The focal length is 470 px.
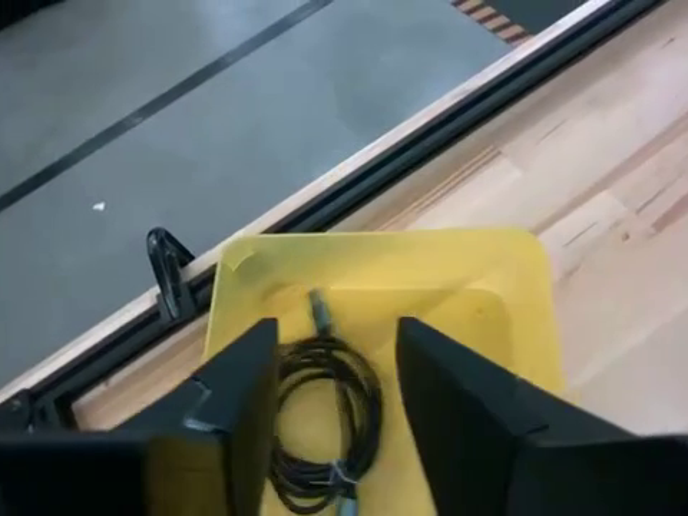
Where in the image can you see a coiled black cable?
[323, 416]

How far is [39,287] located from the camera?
143.0cm

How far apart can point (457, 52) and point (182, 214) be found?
1.056 metres

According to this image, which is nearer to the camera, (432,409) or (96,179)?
(432,409)

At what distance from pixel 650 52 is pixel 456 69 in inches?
49.17

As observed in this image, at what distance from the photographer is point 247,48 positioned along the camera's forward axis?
1.773 m

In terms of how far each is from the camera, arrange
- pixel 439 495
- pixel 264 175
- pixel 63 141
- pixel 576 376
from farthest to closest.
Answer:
pixel 63 141, pixel 264 175, pixel 576 376, pixel 439 495

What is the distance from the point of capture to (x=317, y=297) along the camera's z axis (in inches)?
13.12

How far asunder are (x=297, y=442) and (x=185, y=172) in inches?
55.78

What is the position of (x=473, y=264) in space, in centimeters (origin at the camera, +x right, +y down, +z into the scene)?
(8.2, 0.4, 30.3)

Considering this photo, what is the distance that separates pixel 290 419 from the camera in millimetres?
300

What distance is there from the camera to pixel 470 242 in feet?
0.924

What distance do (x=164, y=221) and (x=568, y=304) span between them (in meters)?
1.383

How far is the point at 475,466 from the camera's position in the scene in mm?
70

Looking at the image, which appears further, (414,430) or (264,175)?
(264,175)

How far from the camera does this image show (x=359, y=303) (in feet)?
1.077

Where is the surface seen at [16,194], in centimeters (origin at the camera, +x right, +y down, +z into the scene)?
(-122.6, -24.0, 162.9)

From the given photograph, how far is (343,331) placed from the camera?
1.056 ft
